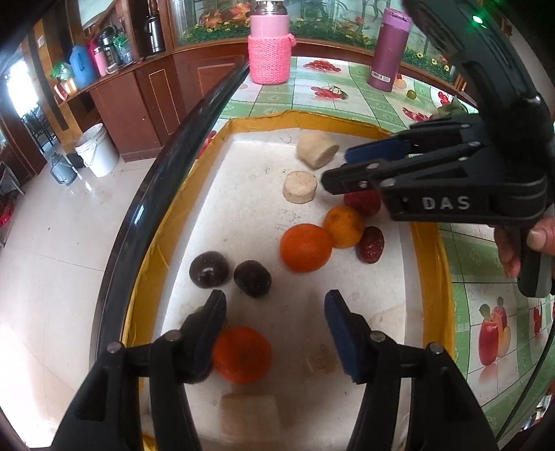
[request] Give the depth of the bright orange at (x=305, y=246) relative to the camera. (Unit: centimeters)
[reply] 13.4 centimeters, roughly.
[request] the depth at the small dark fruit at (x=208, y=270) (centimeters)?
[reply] 13.4 centimeters or so.
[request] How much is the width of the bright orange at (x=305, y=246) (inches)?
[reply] Around 1.4 inches across.
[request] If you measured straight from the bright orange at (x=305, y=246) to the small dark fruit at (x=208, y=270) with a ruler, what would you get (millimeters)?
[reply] Somewhere around 64 millimeters.
